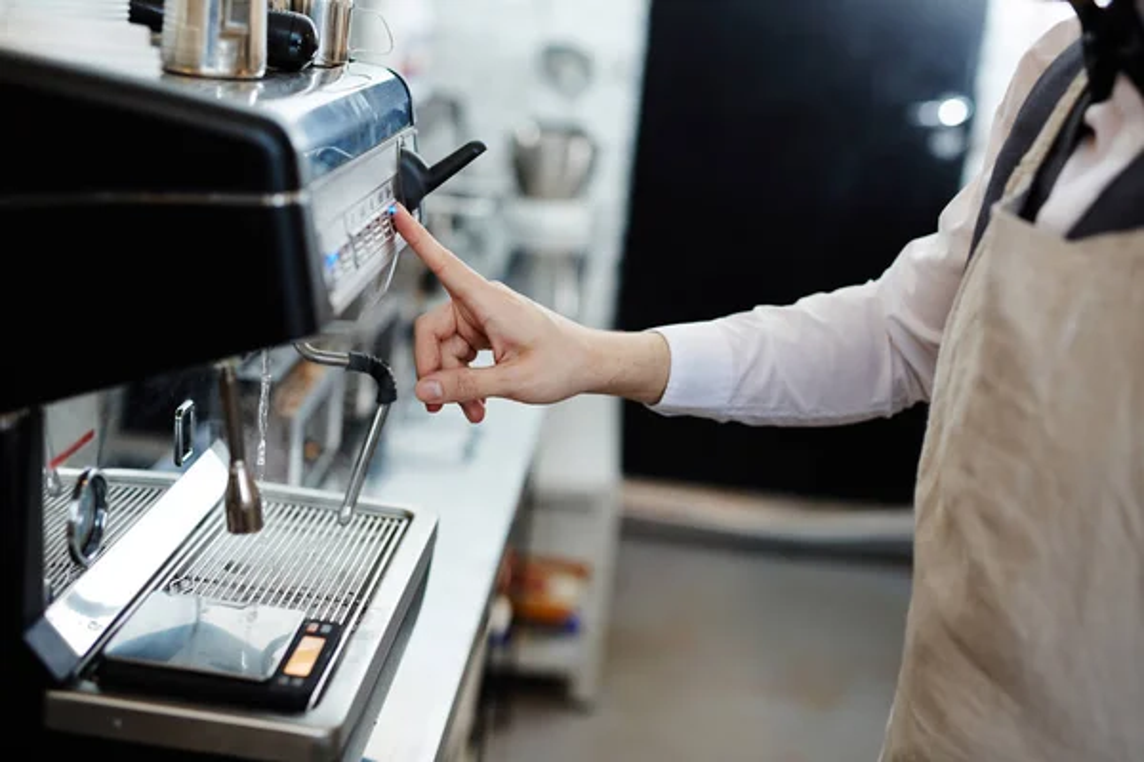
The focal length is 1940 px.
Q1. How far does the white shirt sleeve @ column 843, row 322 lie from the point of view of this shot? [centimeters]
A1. 154.9 cm

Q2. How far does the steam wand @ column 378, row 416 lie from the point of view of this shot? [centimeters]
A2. 148.9 cm

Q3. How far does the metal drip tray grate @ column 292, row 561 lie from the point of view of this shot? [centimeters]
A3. 142.5 cm

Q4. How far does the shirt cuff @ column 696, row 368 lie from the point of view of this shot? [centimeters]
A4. 153.7 cm

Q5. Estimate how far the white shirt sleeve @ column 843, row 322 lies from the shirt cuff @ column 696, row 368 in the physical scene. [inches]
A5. 4.9 in

